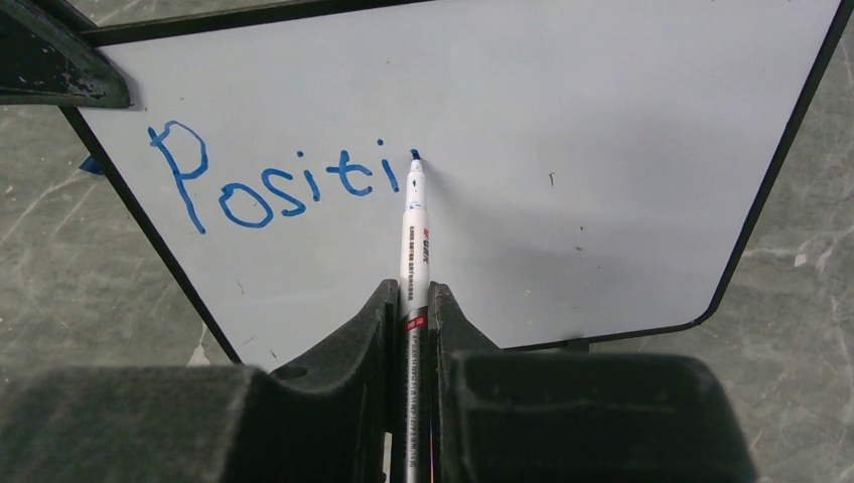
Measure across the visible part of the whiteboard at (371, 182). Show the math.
Real size: about 28.8 cm
Edges: (139, 204), (776, 145)
Apparent size = sqrt((776 - 139)^2 + (204 - 145)^2) = 640 px
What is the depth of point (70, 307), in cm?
31.8
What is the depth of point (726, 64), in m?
0.169
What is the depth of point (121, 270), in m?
0.324
